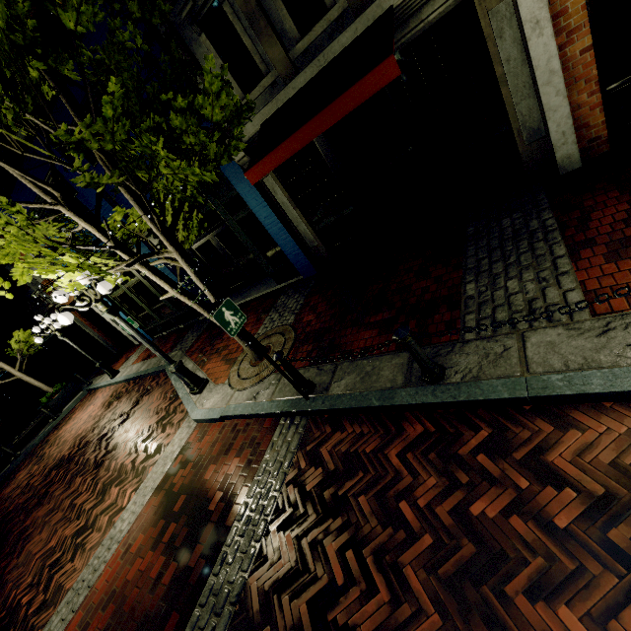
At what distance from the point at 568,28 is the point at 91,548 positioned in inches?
435

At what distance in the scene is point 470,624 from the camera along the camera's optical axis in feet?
7.25

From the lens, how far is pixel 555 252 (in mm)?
4098

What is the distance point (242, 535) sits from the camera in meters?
3.87

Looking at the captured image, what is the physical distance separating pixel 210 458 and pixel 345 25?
7.74 m

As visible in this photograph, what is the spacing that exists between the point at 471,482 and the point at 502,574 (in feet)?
2.19

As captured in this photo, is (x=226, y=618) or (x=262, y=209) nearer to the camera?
(x=226, y=618)

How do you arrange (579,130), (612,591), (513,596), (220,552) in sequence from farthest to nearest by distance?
1. (579,130)
2. (220,552)
3. (513,596)
4. (612,591)

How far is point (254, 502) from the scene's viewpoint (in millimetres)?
4145

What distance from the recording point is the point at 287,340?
6.67 meters

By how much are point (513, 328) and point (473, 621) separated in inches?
106

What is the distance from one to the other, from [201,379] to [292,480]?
13.6 feet

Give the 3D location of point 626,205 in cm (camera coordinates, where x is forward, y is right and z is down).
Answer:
(402, 396, -140)

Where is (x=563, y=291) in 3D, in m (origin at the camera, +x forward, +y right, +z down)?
(3.60, 2.83, -0.28)

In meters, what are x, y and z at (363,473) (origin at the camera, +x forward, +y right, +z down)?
(3.55, 0.54, 1.78)

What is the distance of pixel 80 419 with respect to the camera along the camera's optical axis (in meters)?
12.4

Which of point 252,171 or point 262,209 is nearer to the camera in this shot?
point 252,171

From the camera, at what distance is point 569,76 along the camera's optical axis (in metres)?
4.67

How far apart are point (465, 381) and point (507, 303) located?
1.24 metres

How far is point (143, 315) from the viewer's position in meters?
14.2

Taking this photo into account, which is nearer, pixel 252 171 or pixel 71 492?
pixel 252 171

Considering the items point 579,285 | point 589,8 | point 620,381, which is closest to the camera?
point 620,381

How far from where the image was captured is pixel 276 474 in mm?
4277
